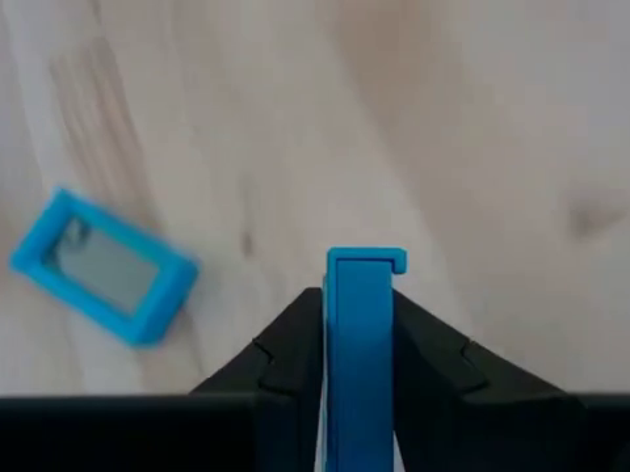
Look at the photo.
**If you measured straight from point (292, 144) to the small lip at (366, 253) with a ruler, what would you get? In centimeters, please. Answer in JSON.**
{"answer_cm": 9.7}

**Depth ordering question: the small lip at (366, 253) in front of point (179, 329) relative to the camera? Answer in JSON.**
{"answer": true}

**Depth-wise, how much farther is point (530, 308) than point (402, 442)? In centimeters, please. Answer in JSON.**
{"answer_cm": 6.1}

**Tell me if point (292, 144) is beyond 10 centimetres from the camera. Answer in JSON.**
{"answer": true}

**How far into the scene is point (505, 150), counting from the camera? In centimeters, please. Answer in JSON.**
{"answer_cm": 16.2}

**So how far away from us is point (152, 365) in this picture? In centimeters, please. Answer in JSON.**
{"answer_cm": 15.7}

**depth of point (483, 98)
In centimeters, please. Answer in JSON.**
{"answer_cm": 16.9}

